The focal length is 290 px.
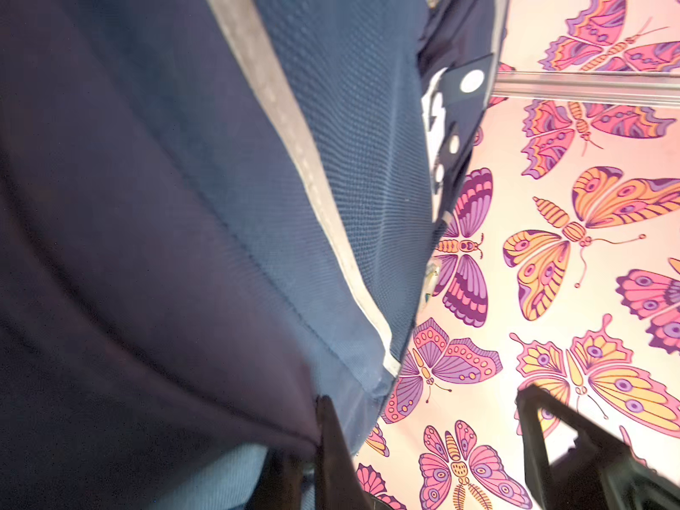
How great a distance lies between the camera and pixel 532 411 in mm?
202

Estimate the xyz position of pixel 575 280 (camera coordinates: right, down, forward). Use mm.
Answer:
(446, 45, 608)

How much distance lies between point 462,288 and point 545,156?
1.000ft

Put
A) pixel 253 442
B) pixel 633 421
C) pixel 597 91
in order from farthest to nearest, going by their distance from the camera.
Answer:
pixel 597 91
pixel 633 421
pixel 253 442

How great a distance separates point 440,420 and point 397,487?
0.629 ft

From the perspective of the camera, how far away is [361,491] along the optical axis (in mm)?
65

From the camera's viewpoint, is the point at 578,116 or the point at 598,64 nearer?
the point at 598,64

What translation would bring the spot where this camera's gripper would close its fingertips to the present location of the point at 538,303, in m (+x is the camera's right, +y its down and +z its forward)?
(0.405, 0.042, 0.533)

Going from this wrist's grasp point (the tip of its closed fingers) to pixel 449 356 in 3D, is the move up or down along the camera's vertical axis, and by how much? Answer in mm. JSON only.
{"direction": "down", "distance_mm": 166}

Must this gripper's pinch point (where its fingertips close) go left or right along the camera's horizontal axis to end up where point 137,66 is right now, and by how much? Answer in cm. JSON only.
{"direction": "left", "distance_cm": 1.9}

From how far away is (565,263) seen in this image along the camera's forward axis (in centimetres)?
61.6

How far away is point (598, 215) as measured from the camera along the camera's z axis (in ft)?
1.98

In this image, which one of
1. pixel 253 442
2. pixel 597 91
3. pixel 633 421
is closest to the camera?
pixel 253 442

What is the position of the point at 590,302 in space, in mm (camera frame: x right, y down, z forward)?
(463, 83, 597)

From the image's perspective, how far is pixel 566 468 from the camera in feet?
0.69

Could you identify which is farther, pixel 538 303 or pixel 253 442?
pixel 538 303

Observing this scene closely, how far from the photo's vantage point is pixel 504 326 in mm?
647

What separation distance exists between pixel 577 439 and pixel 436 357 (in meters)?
0.50

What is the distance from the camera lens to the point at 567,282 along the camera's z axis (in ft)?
2.01

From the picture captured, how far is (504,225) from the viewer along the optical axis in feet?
2.17

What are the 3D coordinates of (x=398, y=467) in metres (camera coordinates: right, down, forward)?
(0.133, 0.471, 0.707)

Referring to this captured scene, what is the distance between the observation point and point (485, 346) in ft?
2.16

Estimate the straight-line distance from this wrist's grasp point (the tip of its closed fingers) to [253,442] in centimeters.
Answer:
2.3

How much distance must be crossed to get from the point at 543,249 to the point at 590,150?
0.644 ft

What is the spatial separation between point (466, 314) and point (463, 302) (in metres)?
0.03

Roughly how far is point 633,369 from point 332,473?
726mm
